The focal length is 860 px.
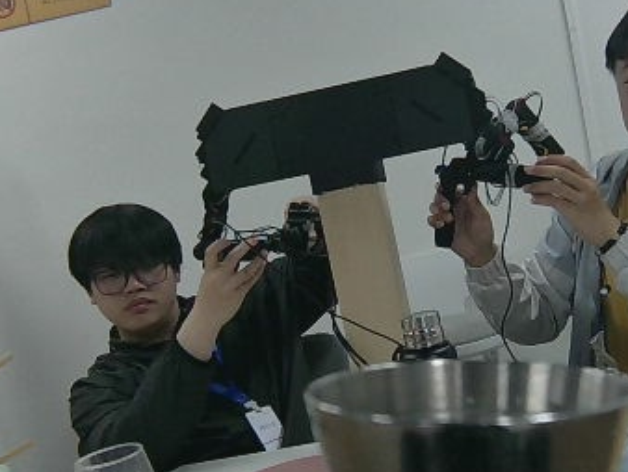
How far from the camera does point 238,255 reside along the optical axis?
137.7cm

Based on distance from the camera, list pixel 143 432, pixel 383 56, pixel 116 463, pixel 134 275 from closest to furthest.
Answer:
pixel 116 463 < pixel 143 432 < pixel 134 275 < pixel 383 56

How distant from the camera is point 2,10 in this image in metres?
2.71

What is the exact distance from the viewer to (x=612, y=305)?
1.47m

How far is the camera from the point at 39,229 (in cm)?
274.4

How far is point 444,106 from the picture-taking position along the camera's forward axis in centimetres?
123.4

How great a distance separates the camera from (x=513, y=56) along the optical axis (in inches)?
97.62

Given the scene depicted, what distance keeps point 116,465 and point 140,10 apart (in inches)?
81.46

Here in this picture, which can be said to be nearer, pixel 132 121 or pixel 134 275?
pixel 134 275

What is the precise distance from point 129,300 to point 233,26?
3.957ft

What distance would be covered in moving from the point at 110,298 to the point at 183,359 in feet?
1.01

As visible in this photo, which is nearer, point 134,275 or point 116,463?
point 116,463

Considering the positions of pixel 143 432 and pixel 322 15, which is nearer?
pixel 143 432

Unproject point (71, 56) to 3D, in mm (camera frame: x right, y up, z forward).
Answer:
(-722, 538, 2691)

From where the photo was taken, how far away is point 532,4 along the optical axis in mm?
2456

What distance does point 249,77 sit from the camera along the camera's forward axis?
261.2 cm

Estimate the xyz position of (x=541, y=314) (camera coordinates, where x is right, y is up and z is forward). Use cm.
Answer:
(41.1, -14.3, 153.2)

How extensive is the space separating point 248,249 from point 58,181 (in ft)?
4.96

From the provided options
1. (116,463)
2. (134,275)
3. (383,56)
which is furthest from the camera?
(383,56)

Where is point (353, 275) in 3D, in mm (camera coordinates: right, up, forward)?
(59, -59, 1279)

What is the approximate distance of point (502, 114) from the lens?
1277mm

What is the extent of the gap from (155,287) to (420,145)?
26.27 inches

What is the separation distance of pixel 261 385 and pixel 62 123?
55.78 inches
